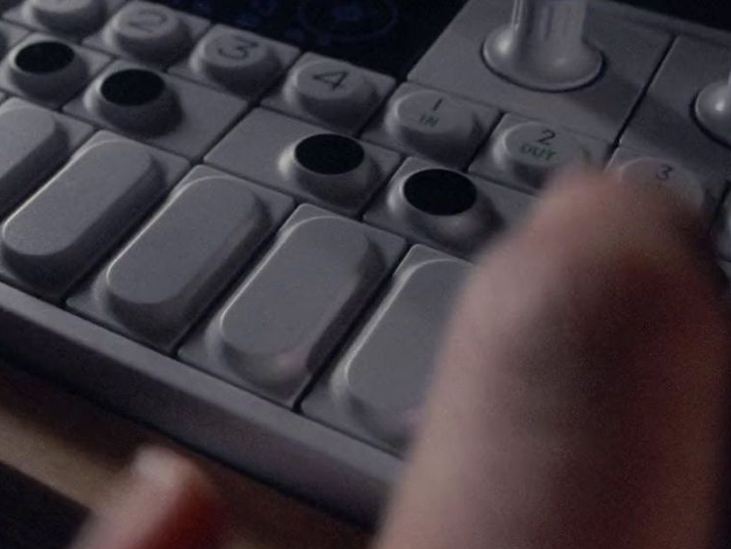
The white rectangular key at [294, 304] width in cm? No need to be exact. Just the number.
1
